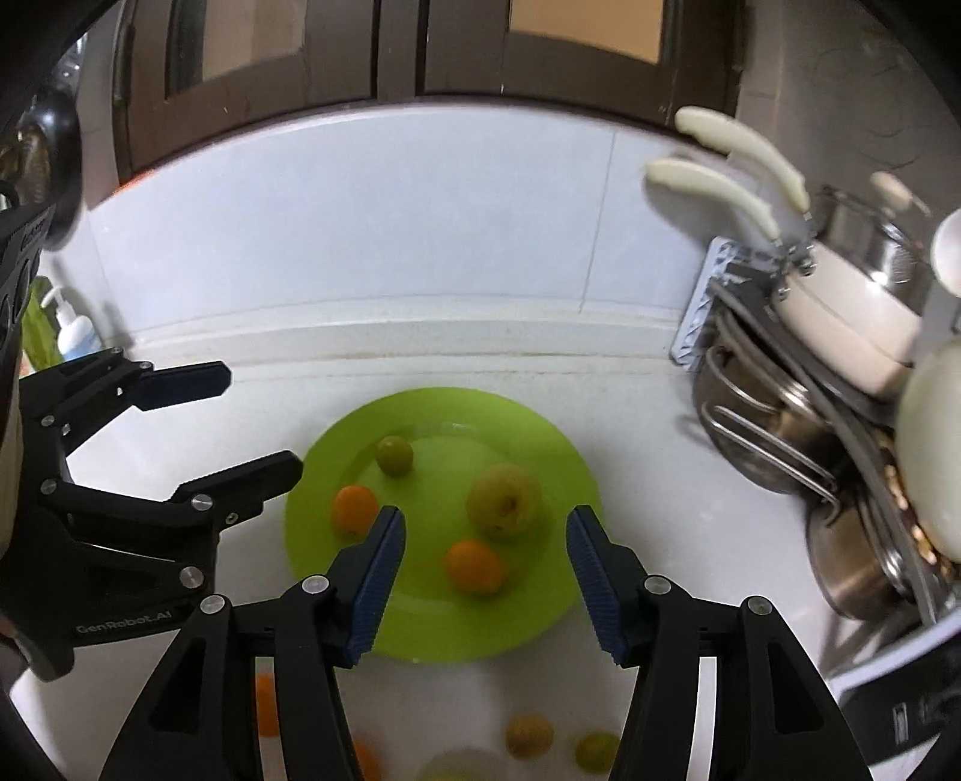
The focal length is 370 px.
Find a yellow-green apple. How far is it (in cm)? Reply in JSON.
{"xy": [504, 500], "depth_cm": 21.3}
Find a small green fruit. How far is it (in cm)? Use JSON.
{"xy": [394, 456], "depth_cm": 25.9}
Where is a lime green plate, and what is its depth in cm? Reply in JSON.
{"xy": [552, 474], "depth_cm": 26.9}
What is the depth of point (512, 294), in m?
0.357
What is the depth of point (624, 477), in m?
0.286
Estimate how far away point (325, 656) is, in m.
0.053
